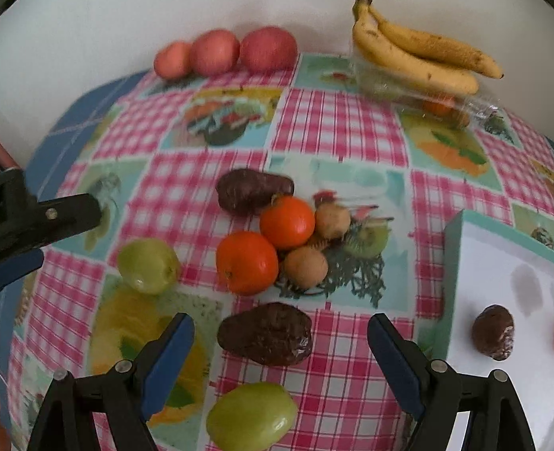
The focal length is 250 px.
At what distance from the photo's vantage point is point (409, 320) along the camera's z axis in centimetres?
13.8

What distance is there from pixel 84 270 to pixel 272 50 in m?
0.33

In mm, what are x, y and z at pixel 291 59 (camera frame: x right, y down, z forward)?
(19, -233, 285)

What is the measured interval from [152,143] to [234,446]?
28.3 centimetres

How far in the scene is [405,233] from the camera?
0.17m

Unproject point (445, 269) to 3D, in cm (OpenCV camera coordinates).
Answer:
(12.1, 2.8, 14.4)

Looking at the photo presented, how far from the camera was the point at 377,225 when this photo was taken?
0.17 m

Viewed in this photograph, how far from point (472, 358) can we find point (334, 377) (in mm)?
107

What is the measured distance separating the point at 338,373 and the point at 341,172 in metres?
0.15

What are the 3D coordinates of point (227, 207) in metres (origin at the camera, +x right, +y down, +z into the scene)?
(-0.035, -0.013, 0.169)

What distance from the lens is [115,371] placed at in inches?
2.36

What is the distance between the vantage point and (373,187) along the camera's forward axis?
0.19 metres

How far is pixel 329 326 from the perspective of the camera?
0.14 meters

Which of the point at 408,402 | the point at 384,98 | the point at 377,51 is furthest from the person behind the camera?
the point at 384,98

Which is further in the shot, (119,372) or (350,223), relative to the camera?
(350,223)

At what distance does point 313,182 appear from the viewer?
19.3 cm

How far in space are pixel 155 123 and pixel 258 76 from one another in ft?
0.50

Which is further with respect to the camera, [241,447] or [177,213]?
[177,213]

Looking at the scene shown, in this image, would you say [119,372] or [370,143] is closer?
[119,372]

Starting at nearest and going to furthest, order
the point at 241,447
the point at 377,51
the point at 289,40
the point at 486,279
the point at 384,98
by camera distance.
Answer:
the point at 241,447, the point at 486,279, the point at 377,51, the point at 384,98, the point at 289,40

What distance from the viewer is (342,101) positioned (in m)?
0.25

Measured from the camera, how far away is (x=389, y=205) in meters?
0.18

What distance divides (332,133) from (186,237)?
0.519ft
